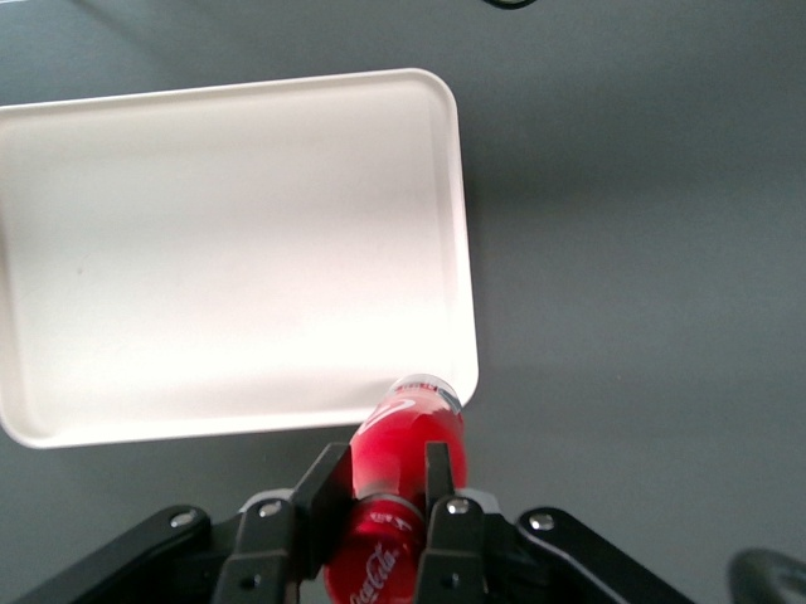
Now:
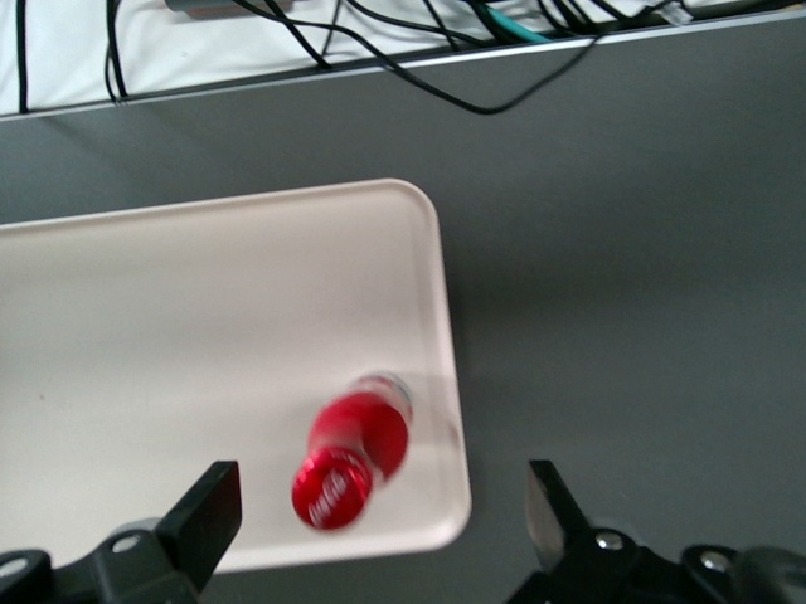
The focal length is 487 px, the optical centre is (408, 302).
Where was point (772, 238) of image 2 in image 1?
[777, 141]
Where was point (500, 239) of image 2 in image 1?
[516, 133]
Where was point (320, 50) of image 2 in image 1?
out of view
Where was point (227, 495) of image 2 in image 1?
on the gripper
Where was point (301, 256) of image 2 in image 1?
[325, 143]
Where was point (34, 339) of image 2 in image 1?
[70, 216]
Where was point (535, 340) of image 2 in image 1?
[545, 231]
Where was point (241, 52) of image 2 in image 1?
out of view
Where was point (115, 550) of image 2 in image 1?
on the gripper
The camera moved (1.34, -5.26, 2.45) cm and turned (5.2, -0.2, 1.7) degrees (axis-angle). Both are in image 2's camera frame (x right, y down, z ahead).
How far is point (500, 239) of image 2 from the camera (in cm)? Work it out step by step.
Match in image 1: (516, 133)
Lens distortion: small
With the camera's turn undone = (516, 133) rotated by (-5.2, 0.2, -1.7) degrees = (511, 178)
Disparity in y = 178 - 239 = -61 px
Pixels from centre = 178 - 302 = -124 px
Depth = (focal length · move down - pixels from centre · move ahead) / disparity = (487 · (-5.26) - (-124) · 2.45) / (-61) = (-2561.62 - (-303.8)) / (-61) = -2257.82 / (-61) = 37.0 cm
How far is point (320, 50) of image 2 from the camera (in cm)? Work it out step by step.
Match in image 1: out of view, so can't triangulate
Estimated depth ≈ 37.3 cm
